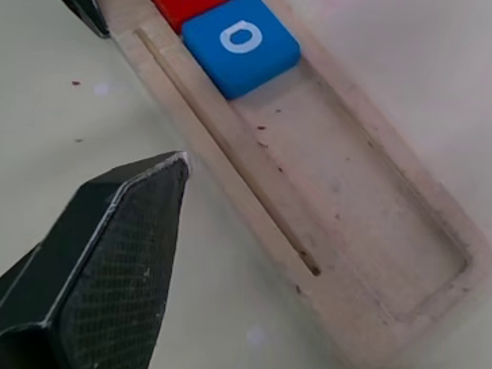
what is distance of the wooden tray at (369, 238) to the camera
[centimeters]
16.9 centimeters
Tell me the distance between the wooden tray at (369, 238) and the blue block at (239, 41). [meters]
0.082 meters
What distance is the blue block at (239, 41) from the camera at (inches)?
7.5 inches
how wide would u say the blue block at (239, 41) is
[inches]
1.3 inches
